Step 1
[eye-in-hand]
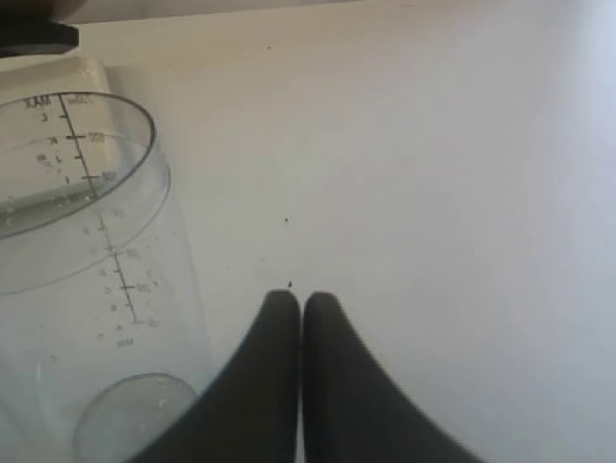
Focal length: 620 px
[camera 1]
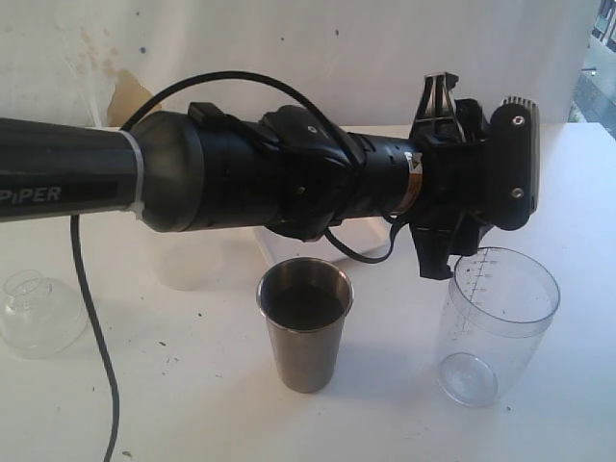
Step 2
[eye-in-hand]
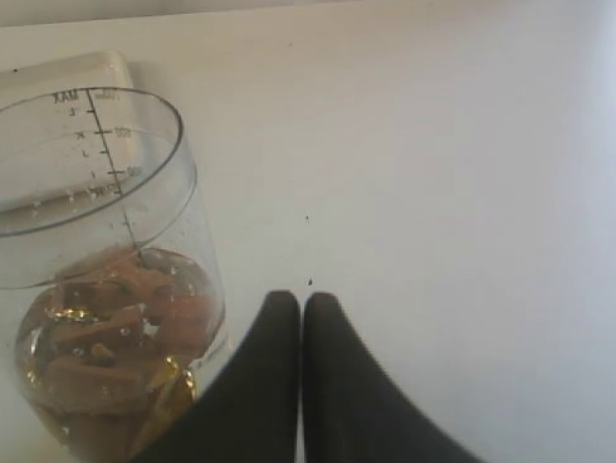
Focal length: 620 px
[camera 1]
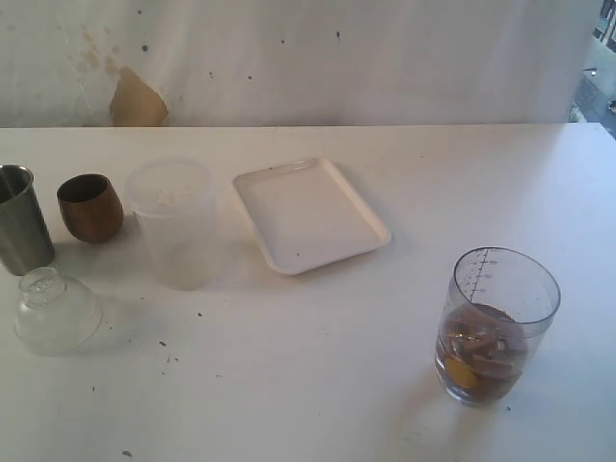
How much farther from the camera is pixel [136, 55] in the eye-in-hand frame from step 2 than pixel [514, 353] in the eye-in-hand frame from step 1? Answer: 31.2 cm.
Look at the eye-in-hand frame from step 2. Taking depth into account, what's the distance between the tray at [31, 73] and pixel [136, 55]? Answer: Approximately 10.3 cm.
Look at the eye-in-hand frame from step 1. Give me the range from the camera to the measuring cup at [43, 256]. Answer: Approximately 19.4 cm.
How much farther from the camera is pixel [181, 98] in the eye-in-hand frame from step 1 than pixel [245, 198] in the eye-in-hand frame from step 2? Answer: 12.2 cm.
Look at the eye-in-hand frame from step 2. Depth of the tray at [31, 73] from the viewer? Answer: Approximately 58.6 cm.
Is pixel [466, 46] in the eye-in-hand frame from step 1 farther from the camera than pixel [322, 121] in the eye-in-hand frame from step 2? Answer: Yes.
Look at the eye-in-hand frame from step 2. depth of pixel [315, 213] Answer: Approximately 41.3 cm.
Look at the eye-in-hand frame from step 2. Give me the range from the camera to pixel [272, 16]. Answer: Approximately 68.8 cm.
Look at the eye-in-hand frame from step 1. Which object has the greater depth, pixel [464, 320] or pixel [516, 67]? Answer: Pixel [516, 67].
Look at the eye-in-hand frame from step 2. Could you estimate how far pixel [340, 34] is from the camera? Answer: Approximately 63.4 cm.
